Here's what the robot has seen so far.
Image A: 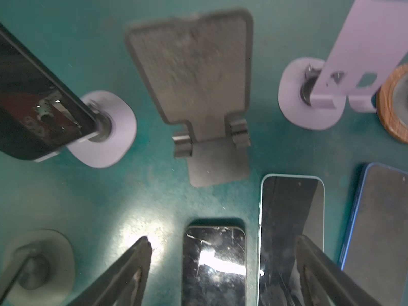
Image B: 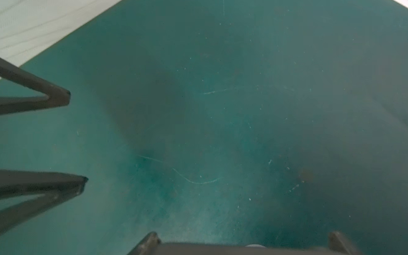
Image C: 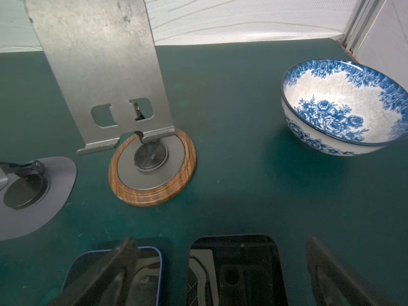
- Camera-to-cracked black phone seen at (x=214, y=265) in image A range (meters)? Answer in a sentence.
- From where the picture was taken, the cracked black phone seen at (x=214, y=265) in image A is about 0.199 m away.
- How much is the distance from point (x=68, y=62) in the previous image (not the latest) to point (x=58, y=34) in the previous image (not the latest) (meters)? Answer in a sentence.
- In the real scene, point (x=68, y=62) in the previous image (not the latest) and point (x=58, y=34) in the previous image (not the latest) are separated by 0.071 m, point to point.
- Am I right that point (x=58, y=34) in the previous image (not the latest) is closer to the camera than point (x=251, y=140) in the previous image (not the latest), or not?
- no
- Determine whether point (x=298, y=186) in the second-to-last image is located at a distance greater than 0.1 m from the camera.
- yes
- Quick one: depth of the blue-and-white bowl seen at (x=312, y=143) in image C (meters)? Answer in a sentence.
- From the lens, the blue-and-white bowl seen at (x=312, y=143) in image C is about 0.158 m away.
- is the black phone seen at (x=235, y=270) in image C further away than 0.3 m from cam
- no
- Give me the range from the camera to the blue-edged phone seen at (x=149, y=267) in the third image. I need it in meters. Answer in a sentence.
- The camera depth at the blue-edged phone seen at (x=149, y=267) in the third image is 0.144 m.
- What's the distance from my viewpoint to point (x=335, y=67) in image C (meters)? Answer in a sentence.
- The photo places point (x=335, y=67) in image C at a depth of 0.188 m.
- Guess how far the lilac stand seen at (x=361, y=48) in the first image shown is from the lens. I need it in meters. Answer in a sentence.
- Seen from the camera, the lilac stand seen at (x=361, y=48) in the first image shown lies at a depth of 0.115 m.
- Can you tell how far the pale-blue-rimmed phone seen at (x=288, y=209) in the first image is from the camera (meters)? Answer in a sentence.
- The camera is separated from the pale-blue-rimmed phone seen at (x=288, y=209) in the first image by 0.192 m.
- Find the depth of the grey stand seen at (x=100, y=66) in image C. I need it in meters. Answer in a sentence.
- The grey stand seen at (x=100, y=66) in image C has a depth from the camera of 0.124 m.
